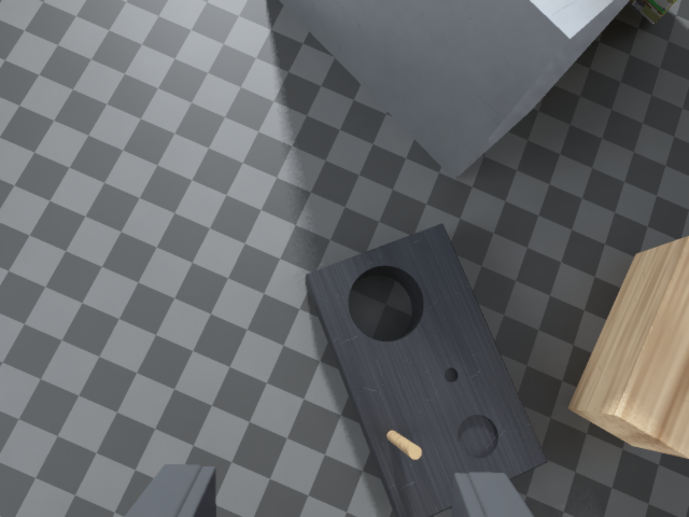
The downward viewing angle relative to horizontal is 77°.
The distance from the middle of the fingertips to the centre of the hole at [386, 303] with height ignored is 5.7 cm.
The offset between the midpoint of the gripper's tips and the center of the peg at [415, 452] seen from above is 3.0 cm.
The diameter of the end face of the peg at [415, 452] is 0.4 cm.
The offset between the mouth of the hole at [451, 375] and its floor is 0.4 cm.
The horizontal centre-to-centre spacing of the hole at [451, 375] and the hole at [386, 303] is 3.8 cm.
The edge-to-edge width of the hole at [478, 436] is 1.6 cm.
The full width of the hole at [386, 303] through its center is 3.1 cm.
